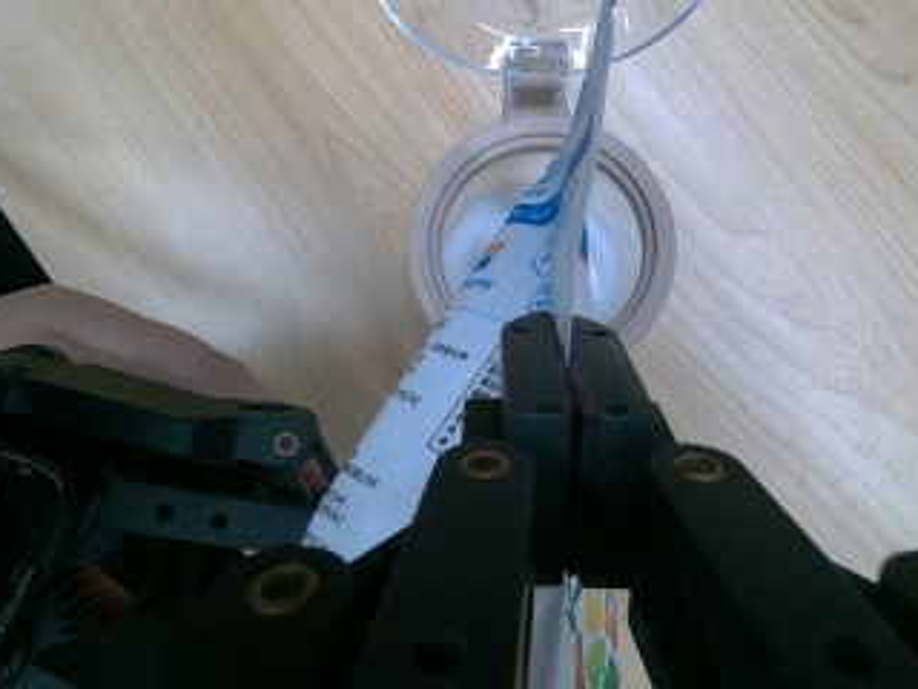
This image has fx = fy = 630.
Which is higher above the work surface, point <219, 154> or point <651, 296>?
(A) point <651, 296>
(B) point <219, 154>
(A)
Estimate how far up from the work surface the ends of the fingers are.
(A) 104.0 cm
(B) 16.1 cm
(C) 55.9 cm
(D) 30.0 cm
(B)
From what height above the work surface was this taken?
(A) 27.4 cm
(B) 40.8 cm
(A)
